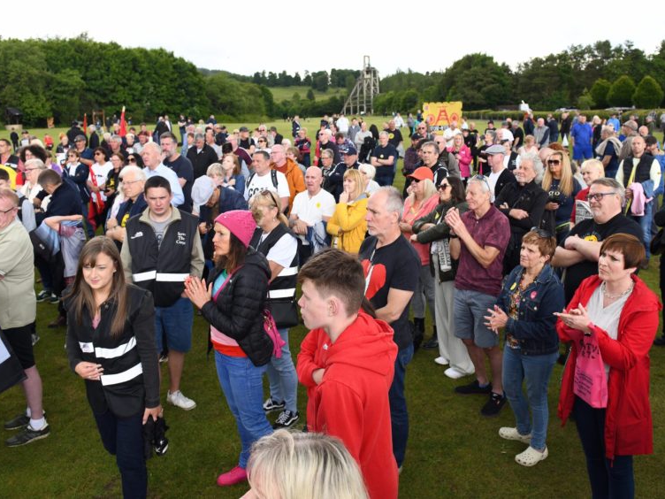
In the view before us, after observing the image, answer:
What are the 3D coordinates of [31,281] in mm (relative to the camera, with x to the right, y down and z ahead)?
(-2624, 282, 4845)

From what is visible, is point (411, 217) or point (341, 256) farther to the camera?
point (411, 217)

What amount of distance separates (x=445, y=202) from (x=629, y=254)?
2.66 m

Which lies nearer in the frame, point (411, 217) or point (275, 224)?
point (275, 224)

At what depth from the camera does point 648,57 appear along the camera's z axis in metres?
75.0

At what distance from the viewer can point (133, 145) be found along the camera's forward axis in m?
17.4

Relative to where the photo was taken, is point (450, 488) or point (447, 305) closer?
point (450, 488)

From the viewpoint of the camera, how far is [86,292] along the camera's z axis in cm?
358

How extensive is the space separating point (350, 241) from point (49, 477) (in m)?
3.66

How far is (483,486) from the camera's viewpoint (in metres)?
4.09

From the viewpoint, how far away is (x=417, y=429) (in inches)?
194

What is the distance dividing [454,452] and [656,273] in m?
6.47

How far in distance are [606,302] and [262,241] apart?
277 centimetres

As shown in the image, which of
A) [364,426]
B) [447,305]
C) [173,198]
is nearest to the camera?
[364,426]

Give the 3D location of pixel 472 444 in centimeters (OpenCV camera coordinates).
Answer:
(123, 171, 463)

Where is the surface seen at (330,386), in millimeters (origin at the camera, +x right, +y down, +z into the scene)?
(-8, 561, 2205)

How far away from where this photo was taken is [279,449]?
5.39 ft

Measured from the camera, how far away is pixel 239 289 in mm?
3703

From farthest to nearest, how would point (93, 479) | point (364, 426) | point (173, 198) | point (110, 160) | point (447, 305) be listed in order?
point (110, 160) → point (173, 198) → point (447, 305) → point (93, 479) → point (364, 426)

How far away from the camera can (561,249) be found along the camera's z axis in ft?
14.9

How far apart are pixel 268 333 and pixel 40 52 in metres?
78.4

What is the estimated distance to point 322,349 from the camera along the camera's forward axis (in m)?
2.66

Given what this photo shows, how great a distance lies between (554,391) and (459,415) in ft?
3.77
